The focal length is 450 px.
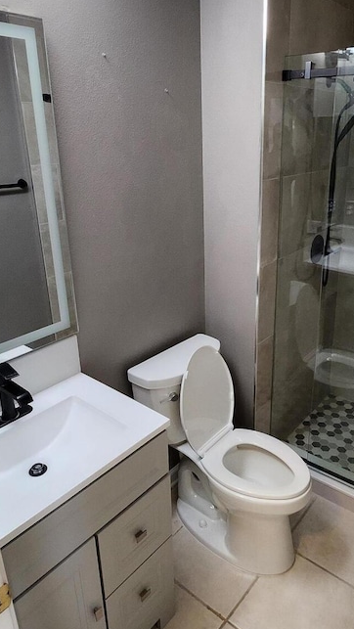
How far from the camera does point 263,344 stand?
2.11 m

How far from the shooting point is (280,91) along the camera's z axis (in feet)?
5.80

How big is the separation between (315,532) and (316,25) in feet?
7.32

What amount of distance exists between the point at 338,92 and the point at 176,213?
0.99 meters

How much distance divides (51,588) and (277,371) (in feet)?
4.64

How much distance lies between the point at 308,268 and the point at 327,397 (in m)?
0.83

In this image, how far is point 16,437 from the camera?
139 cm

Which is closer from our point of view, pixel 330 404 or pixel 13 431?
pixel 13 431

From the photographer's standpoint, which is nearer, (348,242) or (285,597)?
(285,597)

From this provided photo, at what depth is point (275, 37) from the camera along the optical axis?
1.65m

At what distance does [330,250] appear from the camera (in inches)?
92.7

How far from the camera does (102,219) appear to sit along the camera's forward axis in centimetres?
161

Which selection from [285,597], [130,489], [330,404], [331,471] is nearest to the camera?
[130,489]

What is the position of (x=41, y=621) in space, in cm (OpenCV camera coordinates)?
(-33, 75, 119)

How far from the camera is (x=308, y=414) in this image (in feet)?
8.51

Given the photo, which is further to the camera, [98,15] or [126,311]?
[126,311]

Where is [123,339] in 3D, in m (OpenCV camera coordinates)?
(-0.21, 0.09, 1.82)

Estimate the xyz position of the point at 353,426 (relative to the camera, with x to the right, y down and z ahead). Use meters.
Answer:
(0.98, 0.60, 2.46)

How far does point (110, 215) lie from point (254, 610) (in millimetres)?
1527

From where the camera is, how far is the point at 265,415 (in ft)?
7.50

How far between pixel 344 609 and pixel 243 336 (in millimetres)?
1103

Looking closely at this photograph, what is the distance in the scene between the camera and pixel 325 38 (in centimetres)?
197

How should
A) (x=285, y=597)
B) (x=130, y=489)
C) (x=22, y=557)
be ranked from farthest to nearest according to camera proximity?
(x=285, y=597) > (x=130, y=489) > (x=22, y=557)
